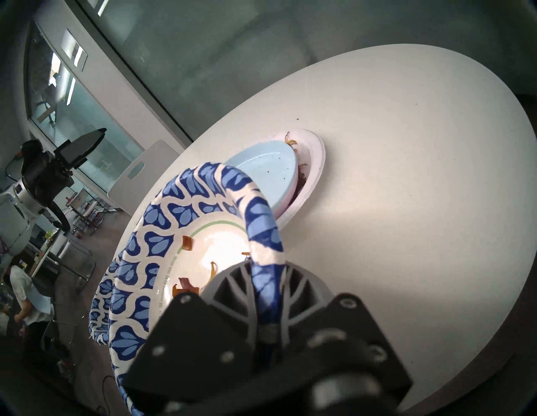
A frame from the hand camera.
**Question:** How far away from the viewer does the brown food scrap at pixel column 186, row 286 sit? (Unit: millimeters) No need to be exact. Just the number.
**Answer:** 193

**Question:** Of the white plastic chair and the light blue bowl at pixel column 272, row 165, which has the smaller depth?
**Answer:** light blue bowl

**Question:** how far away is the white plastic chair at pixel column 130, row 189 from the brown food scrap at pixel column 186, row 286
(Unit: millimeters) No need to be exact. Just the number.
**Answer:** 1043

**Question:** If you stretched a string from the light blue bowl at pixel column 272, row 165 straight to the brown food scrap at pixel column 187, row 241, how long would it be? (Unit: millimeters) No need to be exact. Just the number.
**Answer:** 164

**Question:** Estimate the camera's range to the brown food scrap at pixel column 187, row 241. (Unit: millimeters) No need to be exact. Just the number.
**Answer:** 210

